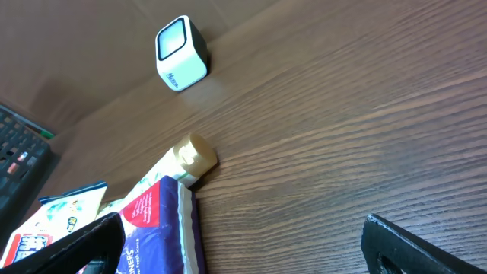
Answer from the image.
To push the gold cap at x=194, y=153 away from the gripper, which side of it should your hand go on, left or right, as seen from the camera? right
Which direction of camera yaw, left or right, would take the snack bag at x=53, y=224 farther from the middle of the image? right
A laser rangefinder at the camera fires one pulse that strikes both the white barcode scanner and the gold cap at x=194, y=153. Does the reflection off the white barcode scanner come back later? yes
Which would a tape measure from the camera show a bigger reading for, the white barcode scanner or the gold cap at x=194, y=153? the white barcode scanner
